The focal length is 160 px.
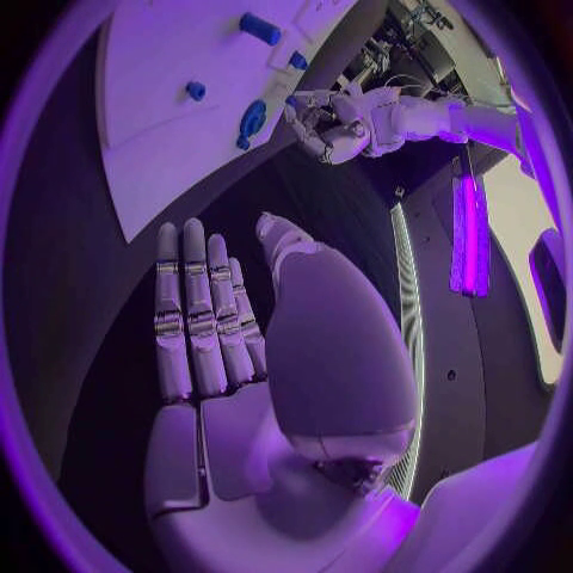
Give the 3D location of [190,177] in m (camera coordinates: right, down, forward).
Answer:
(-0.138, -0.129, 0.196)

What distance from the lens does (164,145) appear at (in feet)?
0.385

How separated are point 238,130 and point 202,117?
0.332 feet

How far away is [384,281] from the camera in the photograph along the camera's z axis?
1553 millimetres

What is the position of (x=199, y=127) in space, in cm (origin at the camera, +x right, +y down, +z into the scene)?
(-10.2, -15.6, 14.6)

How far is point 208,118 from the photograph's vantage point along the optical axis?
147 mm

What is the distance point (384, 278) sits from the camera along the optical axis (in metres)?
1.574

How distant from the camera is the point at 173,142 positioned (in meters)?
0.127

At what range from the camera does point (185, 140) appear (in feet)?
0.461

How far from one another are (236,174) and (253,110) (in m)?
0.188

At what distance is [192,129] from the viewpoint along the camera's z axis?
13.8cm

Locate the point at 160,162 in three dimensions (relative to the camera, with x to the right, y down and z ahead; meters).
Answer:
(-0.136, -0.109, 0.128)

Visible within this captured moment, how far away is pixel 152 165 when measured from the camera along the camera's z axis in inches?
4.69

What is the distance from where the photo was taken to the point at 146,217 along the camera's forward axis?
15.6cm
